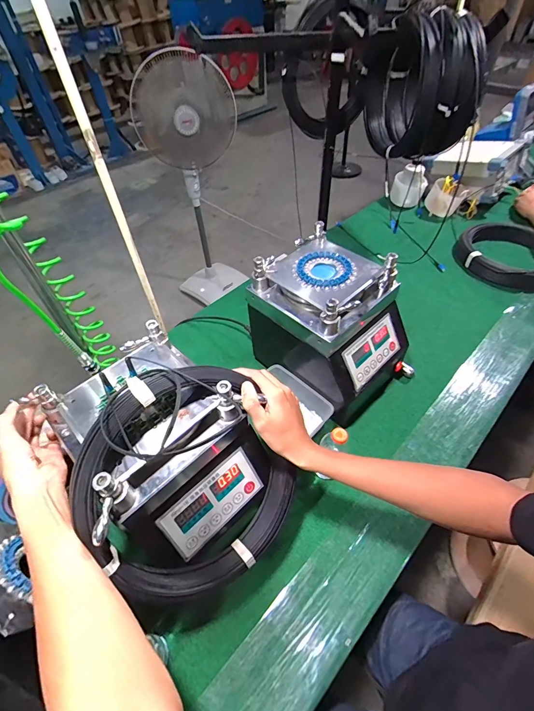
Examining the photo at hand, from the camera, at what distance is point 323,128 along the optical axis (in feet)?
3.405

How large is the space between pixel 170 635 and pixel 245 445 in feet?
1.008

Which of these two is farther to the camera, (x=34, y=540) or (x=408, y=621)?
(x=408, y=621)

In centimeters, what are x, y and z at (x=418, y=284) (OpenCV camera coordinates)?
(45.0, -21.0, 100.9)

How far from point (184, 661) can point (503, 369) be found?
0.865 m

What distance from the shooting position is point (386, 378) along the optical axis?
2.631ft

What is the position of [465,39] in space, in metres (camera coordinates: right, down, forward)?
(0.464, -0.740, 0.794)

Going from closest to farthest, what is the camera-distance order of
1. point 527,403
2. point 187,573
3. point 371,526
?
1. point 187,573
2. point 371,526
3. point 527,403

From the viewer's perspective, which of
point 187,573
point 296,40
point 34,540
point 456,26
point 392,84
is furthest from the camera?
point 392,84

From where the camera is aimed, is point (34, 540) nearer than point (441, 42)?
Yes

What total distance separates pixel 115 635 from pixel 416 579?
1235 mm

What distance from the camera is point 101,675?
0.891ft

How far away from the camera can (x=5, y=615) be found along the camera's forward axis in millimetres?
423

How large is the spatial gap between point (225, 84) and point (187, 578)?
1.892 meters

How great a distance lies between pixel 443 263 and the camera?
1089mm

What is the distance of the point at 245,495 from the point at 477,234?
45.33 inches

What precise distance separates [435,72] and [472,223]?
2.050 feet

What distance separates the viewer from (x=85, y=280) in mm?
2416

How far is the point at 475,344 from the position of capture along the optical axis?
2.864 ft

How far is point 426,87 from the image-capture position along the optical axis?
2.717 feet

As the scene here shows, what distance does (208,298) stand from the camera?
2186 millimetres

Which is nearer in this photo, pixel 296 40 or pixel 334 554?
pixel 334 554

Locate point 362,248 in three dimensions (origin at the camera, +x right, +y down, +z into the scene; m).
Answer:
(0.331, -0.373, 1.179)
